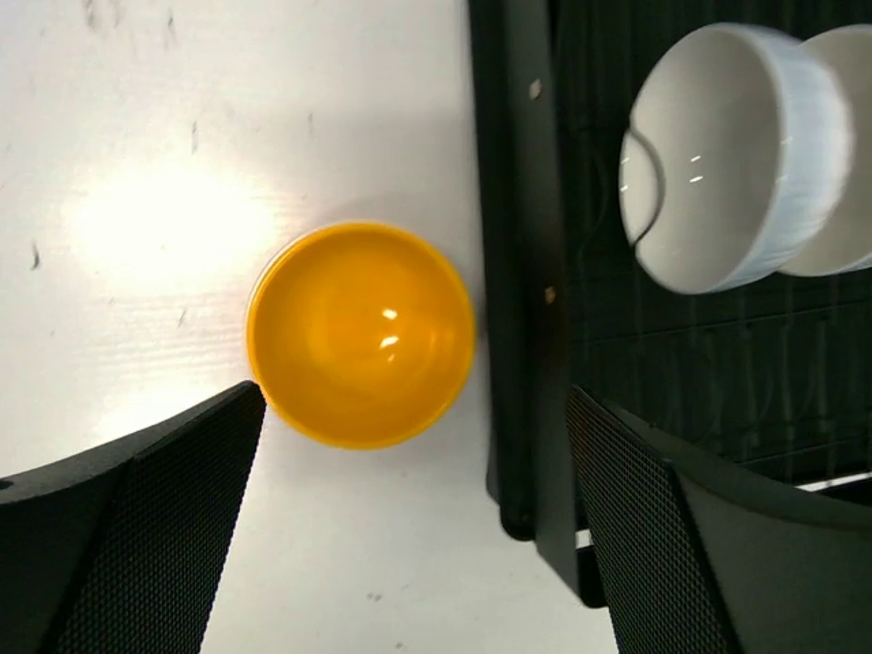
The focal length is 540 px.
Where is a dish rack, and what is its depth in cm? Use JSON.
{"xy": [755, 371], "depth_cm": 36.6}
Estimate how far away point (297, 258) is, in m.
0.254
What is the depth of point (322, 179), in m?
0.314
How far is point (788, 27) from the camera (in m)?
0.340
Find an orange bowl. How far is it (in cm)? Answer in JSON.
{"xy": [361, 327], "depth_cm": 29.9}
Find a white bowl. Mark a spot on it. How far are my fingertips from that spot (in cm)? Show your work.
Where the fingertips would meet: at (412, 394), depth ≈ 14.9 cm
White bowl: at (740, 139), depth ≈ 24.0 cm
Forward = object depth − fingertip depth = 24.0 − 14.9 = 9.1 cm
Right of the fingertips ≈ 14.5 cm
Down from the fingertips ≈ -10.4 cm
Total distance = √(forward² + right² + down²) = √(9.1² + 14.5² + (-10.4)²) = 20.0 cm
